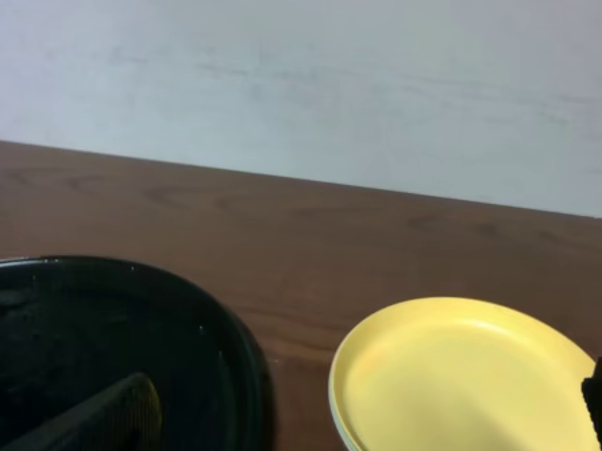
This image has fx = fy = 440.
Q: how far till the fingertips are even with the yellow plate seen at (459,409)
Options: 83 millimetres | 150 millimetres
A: 150 millimetres
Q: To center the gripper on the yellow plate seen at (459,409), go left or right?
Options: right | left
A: right
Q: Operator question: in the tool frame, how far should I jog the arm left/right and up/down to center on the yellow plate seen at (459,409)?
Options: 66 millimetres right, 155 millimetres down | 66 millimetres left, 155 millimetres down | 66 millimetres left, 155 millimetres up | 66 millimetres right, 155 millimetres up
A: 66 millimetres right, 155 millimetres down
